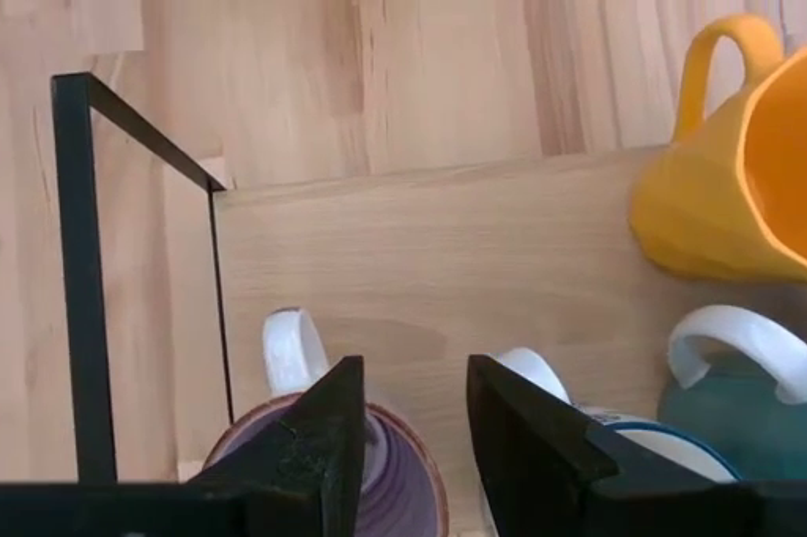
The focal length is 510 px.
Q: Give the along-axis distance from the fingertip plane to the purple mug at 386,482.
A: Roughly 1.9 inches.
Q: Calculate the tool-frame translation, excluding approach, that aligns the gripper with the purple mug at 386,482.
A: Left 0.2 inches and down 2.8 inches.
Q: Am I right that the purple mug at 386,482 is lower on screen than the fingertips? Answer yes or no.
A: Yes.
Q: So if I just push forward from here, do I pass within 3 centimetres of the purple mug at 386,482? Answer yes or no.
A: No
